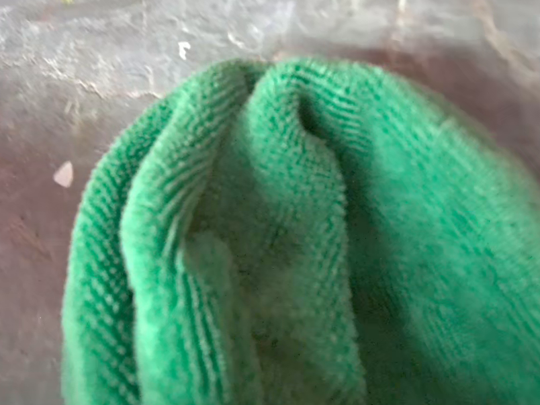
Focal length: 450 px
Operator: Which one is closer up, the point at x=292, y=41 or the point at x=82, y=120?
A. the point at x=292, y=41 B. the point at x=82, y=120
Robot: A.
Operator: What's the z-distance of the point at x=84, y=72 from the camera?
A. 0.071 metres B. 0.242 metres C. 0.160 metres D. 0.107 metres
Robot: C.
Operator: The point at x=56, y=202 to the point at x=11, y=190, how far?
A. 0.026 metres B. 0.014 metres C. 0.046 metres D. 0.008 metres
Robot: A.
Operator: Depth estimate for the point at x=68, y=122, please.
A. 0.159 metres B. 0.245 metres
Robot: A.
